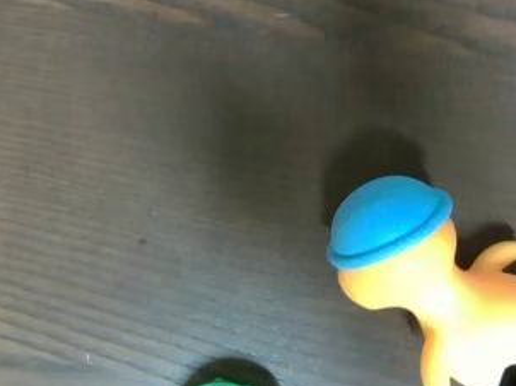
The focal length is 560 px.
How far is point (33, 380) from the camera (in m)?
0.27
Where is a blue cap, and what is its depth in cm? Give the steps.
Pixel: (395, 209)
Opposite edges: (331, 244), (439, 190)
Apparent span = sqrt((439 - 331)**2 + (244 - 190)**2) = 121 px
Actual span ~ 4.7 cm
Depth = focal length * actual span / apparent span = 560 * 4.7 / 121 = 21.8 cm
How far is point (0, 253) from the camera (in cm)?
28.4
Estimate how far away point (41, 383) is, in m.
0.27
